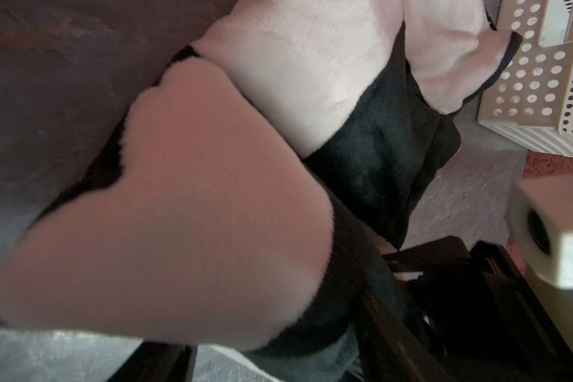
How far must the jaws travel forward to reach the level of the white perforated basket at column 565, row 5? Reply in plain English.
The approach depth from the fingertips to the white perforated basket at column 565, row 5 is about 10.3 inches.
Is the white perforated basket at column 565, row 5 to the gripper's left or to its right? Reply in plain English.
From the hand's current position, the white perforated basket at column 565, row 5 is to the right.
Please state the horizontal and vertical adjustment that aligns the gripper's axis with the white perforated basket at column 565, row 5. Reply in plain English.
The alignment correction needed for the white perforated basket at column 565, row 5 in gripper coordinates is 13.0 inches right and 4.4 inches up.
